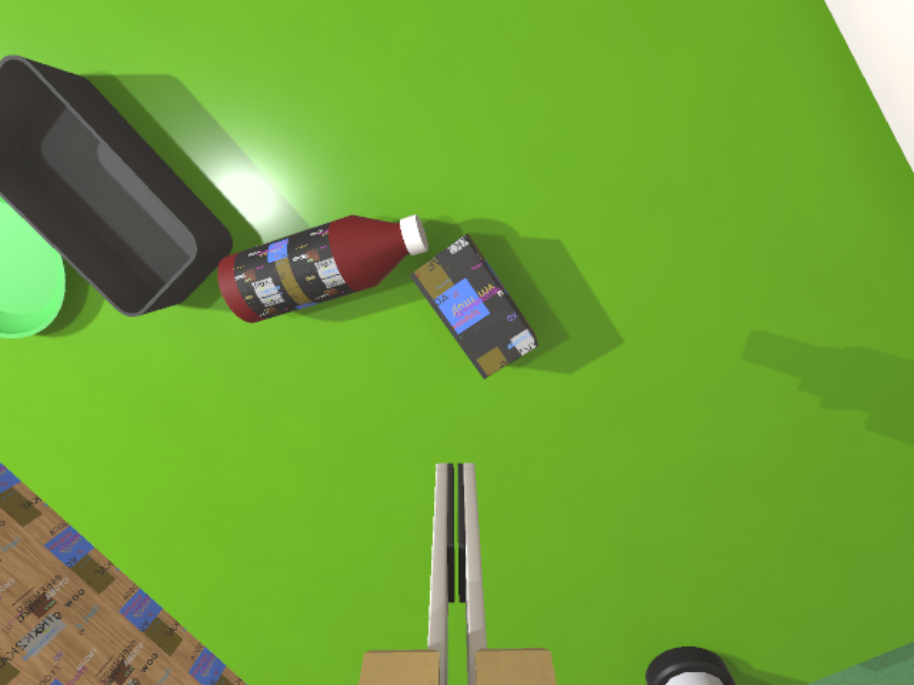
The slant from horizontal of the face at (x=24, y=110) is 90 deg.
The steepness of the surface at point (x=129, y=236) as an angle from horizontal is 0 deg.
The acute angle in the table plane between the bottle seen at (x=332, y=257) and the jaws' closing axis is 17 deg.
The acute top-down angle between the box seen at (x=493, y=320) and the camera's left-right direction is 55 deg.
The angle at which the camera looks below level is 73 deg.
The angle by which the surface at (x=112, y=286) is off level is 90 deg.
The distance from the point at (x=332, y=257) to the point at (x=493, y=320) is 13 centimetres.
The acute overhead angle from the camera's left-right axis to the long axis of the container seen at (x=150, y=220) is 50 deg.
